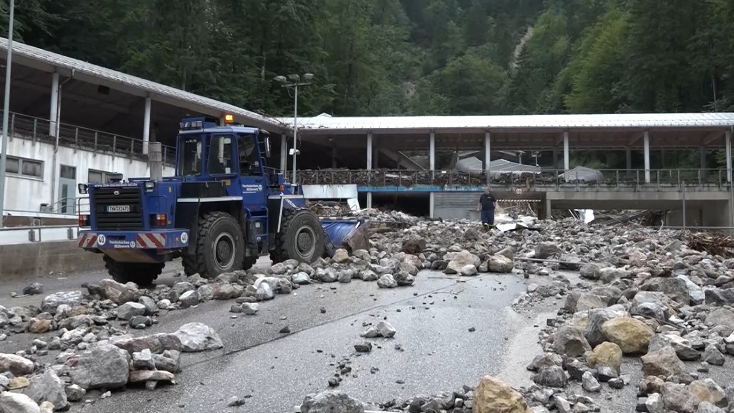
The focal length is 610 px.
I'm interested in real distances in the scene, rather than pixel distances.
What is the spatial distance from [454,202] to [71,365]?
94.2 feet

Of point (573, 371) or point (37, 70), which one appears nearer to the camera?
point (573, 371)

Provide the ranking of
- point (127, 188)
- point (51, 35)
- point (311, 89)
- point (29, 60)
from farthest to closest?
point (311, 89) > point (51, 35) > point (29, 60) > point (127, 188)

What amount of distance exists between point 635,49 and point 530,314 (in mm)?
54518

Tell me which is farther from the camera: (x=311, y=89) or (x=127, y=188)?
(x=311, y=89)

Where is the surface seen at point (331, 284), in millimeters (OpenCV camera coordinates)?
(-582, 1278, 10081)

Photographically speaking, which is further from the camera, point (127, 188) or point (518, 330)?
point (127, 188)

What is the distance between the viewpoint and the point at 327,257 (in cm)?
1284

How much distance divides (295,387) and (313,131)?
3148cm

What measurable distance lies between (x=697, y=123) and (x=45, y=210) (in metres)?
31.6

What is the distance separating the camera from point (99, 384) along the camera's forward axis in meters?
4.90

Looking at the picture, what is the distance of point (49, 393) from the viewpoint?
15.0ft

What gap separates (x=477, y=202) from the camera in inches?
1292

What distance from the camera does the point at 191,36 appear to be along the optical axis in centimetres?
4108

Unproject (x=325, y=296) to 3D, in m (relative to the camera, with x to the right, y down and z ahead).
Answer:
(-0.62, 1.32, 8.99)

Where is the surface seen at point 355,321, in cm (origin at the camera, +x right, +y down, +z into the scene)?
(-14, 138, 731)

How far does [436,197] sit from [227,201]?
23.4 meters

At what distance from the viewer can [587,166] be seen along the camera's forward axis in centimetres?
5883

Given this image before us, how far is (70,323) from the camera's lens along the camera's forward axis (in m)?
7.27

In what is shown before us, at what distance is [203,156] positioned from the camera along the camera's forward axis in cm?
1083

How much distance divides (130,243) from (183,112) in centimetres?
2407

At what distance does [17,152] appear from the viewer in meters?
21.5

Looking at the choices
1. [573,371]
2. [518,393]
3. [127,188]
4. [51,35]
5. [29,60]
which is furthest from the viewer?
[51,35]
